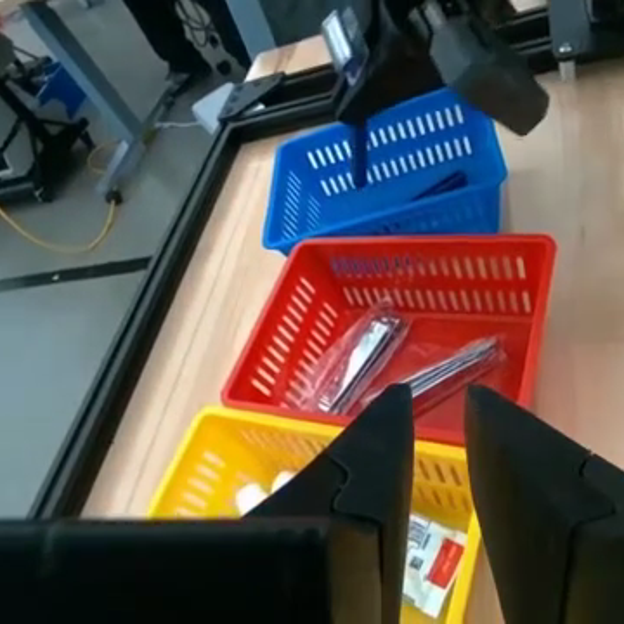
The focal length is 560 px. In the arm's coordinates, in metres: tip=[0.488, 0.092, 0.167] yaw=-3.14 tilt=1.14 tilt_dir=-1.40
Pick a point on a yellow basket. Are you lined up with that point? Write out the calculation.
Yellow basket: at (243, 444)
Where the gripper would land if lowered vertically: below the image
Offset right in the image ≈ -0.135 m
Offset up in the image ≈ 0.089 m
Image right, in the arm's axes = (cos(yaw), sin(yaw)) = (cos(-3.14), sin(-3.14)) = (-1.000, -0.002)
Image up, in the arm's axes = (-sin(yaw), cos(yaw)) = (0.002, -1.000)
Move = offset right · image right + offset up · image up = -0.135 · (-1.000, -0.002) + 0.089 · (0.002, -1.000) = (0.135, -0.089) m
New position = tip + move = (0.488, 0.092) + (0.135, -0.089) = (0.623, 0.003) m
Distance to move = √(0.135² + (-0.089)²) = 0.162 m
Lined up (within 0.02 m)? 0.162 ≥ 0.02, so no
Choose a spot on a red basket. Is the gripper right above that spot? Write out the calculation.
Red basket: at (463, 285)
Where the gripper would land if lowered vertically: below the image
Offset right in the image ≈ -0.013 m
Offset up in the image ≈ 0.168 m
Image right, in the arm's axes = (cos(yaw), sin(yaw)) = (cos(-3.14), sin(-3.14)) = (-1.000, -0.002)
Image up, in the arm's axes = (-sin(yaw), cos(yaw)) = (0.002, -1.000)
Move = offset right · image right + offset up · image up = -0.013 · (-1.000, -0.002) + 0.168 · (0.002, -1.000) = (0.013, -0.168) m
New position = tip + move = (0.488, 0.092) + (0.013, -0.168) = (0.501, -0.076) m
Distance to move = √(0.013² + (-0.168)²) = 0.169 m
Lined up (within 0.02 m)? 0.169 ≥ 0.02, so no
